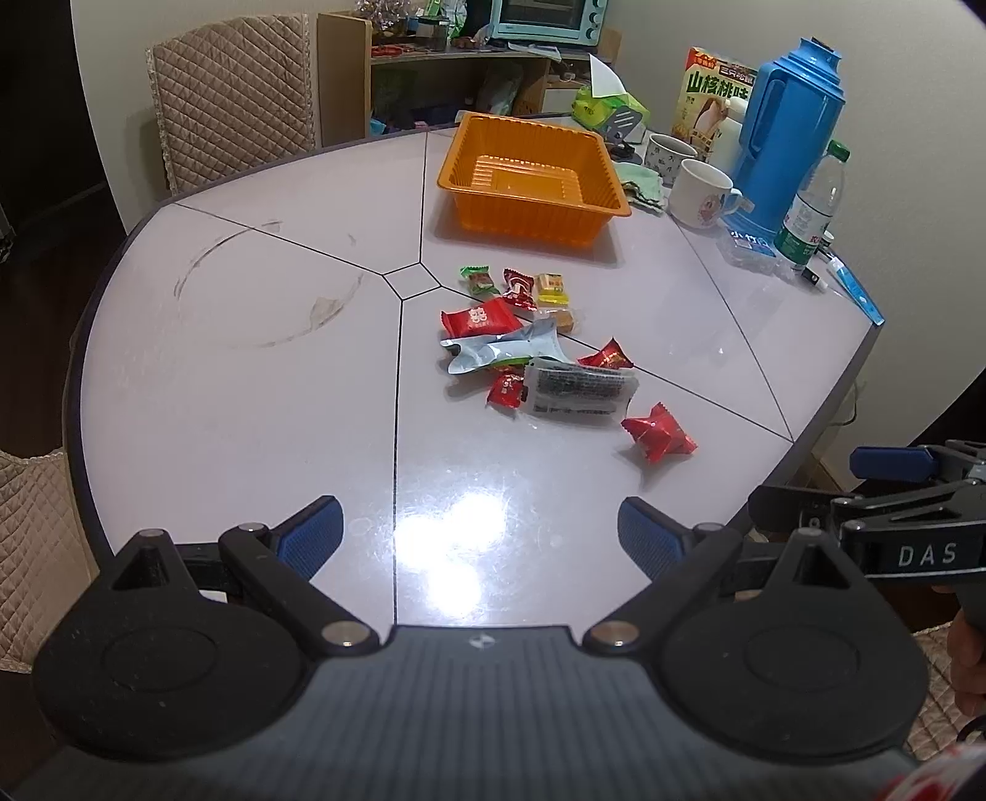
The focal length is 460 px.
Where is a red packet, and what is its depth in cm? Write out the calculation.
Position in the image: (487, 318)
Endpoints: (446, 330), (511, 312)
Span in pixels = √((511 - 446)² + (330 - 312)²) = 67 px
Actual span ≈ 6.1 cm
Distance = focal length · actual span / span in pixels = 460 · 6.1 / 67 = 41.9 cm
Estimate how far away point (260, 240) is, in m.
0.48
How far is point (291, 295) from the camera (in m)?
0.42
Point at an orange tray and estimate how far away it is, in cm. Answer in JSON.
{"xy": [515, 176], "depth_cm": 61.9}
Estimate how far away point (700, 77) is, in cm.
62.6
